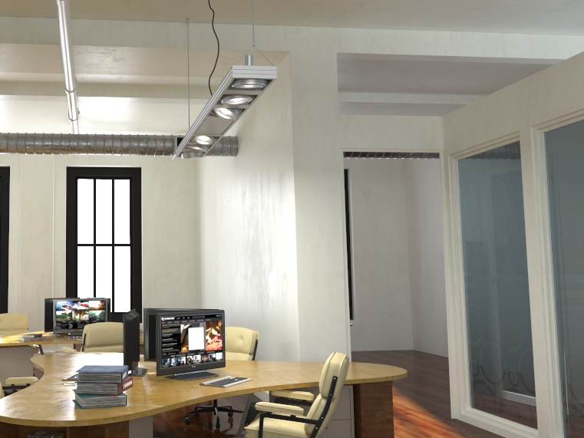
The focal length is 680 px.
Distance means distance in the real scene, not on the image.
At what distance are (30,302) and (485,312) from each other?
895 centimetres

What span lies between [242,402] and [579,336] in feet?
13.4

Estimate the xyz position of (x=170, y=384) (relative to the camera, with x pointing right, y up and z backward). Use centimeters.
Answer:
(-95, -131, -532)

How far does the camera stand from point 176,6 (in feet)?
23.2

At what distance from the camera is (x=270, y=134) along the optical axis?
341 inches

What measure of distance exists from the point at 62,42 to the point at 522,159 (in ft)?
15.3

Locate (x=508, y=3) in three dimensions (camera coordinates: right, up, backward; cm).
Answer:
(224, 228, -771)

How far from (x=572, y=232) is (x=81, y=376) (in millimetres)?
4367

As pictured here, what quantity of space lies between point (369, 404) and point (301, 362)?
1.04 m

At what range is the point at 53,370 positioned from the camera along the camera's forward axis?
6037 mm

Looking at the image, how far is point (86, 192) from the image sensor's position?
20995mm

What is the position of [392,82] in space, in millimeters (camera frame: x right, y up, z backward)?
(1449, 2024, -10498)

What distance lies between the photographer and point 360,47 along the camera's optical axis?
26.6ft

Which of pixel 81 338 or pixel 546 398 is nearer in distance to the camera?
pixel 546 398

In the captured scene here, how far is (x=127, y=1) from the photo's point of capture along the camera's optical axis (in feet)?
22.4

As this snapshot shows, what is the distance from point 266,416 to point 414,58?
16.7 feet

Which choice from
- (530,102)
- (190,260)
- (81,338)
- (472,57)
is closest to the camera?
(530,102)

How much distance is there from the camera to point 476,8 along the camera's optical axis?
777cm

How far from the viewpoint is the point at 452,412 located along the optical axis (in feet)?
26.3

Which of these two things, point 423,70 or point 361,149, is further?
point 423,70

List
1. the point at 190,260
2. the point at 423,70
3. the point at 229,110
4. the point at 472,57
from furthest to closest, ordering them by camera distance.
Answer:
1. the point at 190,260
2. the point at 423,70
3. the point at 472,57
4. the point at 229,110

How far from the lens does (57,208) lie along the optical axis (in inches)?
531

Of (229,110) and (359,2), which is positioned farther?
(359,2)
